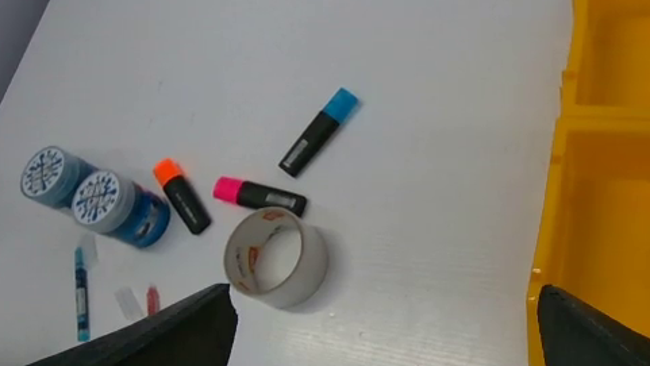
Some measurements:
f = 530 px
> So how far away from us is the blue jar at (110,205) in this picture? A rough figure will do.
Depth: 52 cm.
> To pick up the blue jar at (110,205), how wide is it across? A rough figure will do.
About 6 cm.
